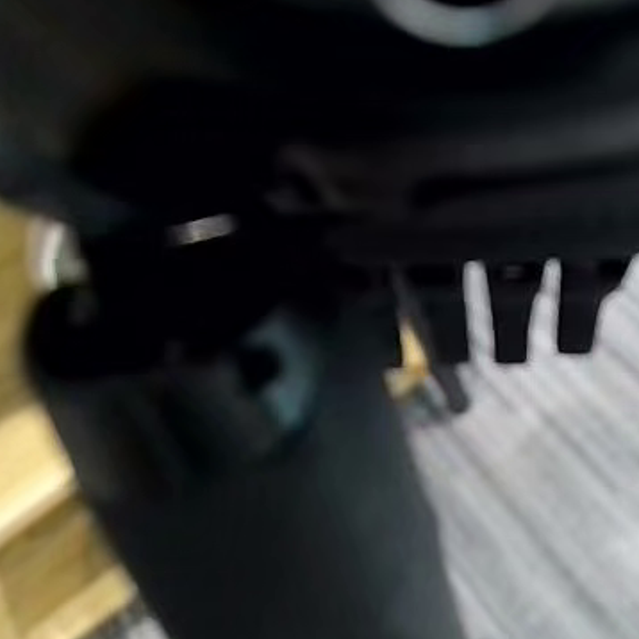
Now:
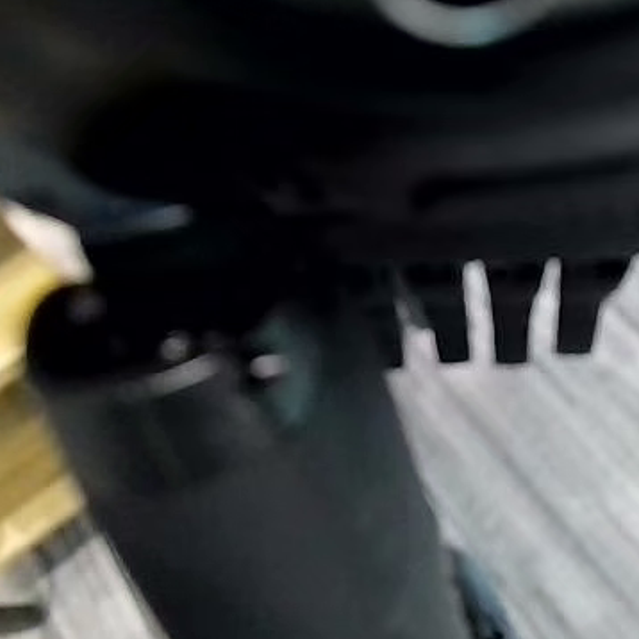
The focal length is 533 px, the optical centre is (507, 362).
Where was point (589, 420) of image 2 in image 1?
[634, 510]
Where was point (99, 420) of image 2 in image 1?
on the gripper
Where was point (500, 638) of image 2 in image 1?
out of view
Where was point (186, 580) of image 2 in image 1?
on the gripper
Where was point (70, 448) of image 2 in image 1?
on the gripper
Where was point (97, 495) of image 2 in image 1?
on the gripper
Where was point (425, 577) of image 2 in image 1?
on the gripper
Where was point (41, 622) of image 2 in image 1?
out of view
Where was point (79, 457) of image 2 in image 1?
on the gripper
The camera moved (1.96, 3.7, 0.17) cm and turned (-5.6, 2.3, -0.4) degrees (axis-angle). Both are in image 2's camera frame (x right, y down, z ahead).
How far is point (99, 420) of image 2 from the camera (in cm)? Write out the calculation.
In image 1: it moves with the camera, so can't triangulate
Depth by eye ≈ 6.2 cm
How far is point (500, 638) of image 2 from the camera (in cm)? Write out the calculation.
In image 1: out of view, so can't triangulate
Depth by eye ≈ 48.7 cm
